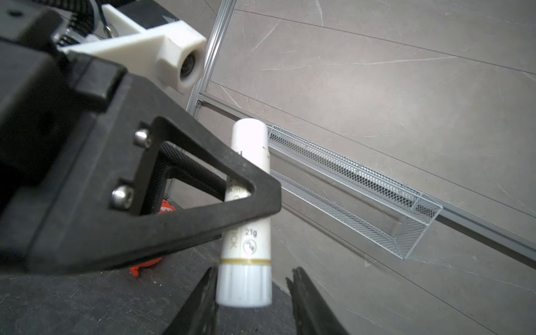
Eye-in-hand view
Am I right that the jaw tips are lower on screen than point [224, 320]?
No.
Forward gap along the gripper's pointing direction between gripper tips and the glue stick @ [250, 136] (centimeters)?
Something like 4.4cm.
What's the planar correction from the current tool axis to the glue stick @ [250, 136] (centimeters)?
It's 0.2cm left and 5.3cm up in the gripper's frame.
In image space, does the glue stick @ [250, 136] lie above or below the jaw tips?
In the photo, the glue stick @ [250, 136] is above the jaw tips.
